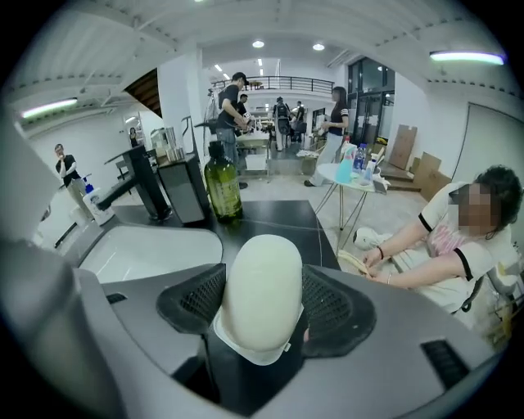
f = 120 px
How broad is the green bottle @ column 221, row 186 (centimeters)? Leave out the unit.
6
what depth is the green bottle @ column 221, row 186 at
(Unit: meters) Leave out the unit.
0.21
